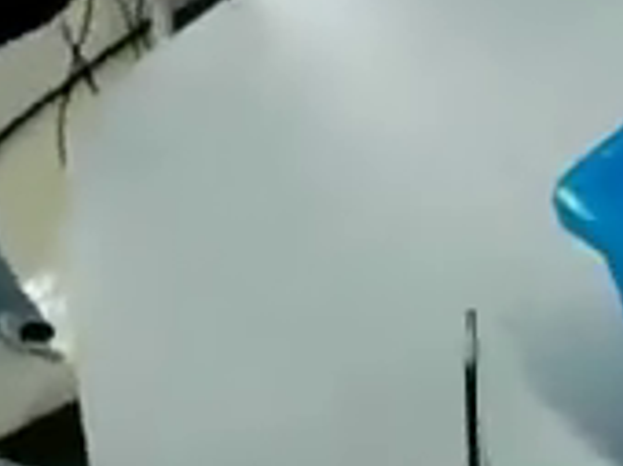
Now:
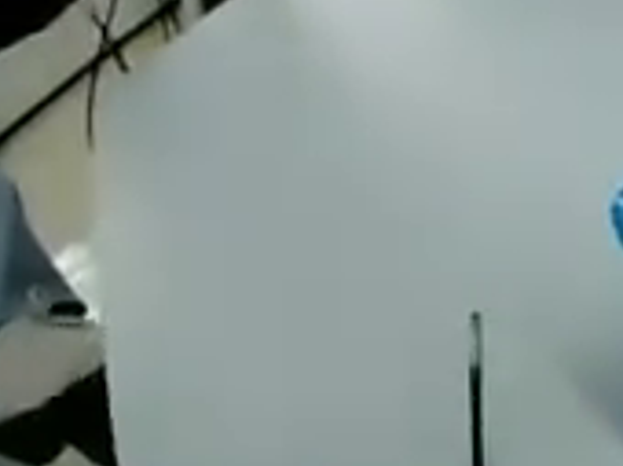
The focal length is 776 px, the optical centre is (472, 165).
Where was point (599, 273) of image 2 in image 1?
[554, 265]
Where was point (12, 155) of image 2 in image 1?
out of view
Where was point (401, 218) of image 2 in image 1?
[363, 217]
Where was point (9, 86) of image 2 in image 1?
out of view
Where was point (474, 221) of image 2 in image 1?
[432, 220]
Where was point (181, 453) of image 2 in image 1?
[148, 439]
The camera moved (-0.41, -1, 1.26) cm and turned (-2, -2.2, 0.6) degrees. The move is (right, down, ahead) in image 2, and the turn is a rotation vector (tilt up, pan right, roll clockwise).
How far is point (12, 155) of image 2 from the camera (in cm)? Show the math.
Same point in image 1: out of view, so can't triangulate
Depth ≈ 362.8 cm
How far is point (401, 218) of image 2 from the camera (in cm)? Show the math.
Same point in image 1: (363, 217)
Lens distortion: small
Corrected for the turn = (363, 217) rotated by (2, 2.2, -0.6) degrees = (394, 191)
Parallax in y = 191 - 218 = -27 px
Pixels from centre = 191 - 165 = 26 px
Depth = (focal length × move down - pixels from centre × move ahead) / parallax = (776 × (-1) - 26 × 1.26) / (-27) = (-776 - 32.76) / (-27) = -808.76 / (-27) = 30.0 cm
